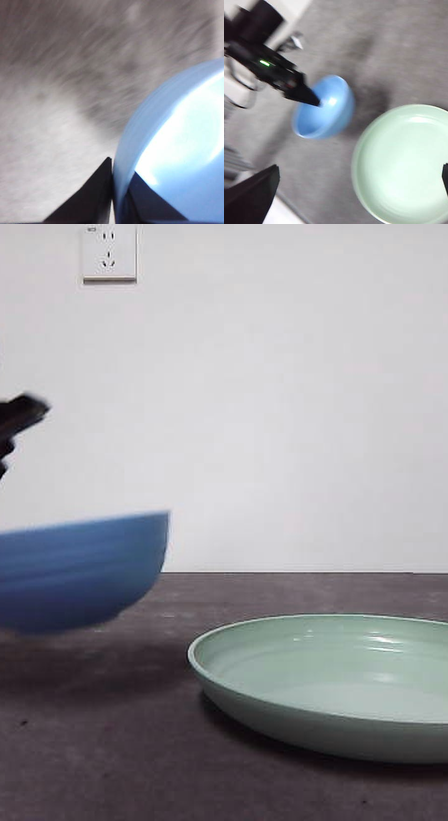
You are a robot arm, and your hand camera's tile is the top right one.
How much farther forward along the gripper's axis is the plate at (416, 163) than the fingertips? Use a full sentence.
The approach-axis offset between the TCP and the plate at (416, 163) is 212 mm.
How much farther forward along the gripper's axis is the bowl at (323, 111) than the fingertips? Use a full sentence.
The approach-axis offset between the TCP and the bowl at (323, 111) is 357 mm.
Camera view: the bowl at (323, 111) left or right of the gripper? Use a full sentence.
The lateral correction needed for the bowl at (323, 111) is to the left.
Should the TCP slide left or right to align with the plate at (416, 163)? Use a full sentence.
To grasp the plate at (416, 163), the jaws have to slide right.
